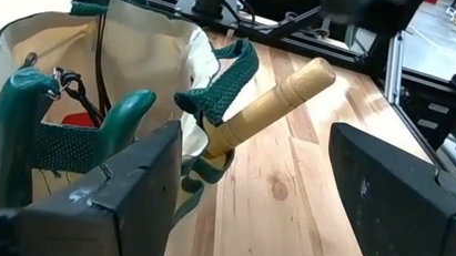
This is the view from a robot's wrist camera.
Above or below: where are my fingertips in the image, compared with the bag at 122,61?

below

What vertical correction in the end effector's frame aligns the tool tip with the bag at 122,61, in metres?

0.03 m down

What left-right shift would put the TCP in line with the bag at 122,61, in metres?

0.09 m left

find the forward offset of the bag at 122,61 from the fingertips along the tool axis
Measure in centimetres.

18 cm

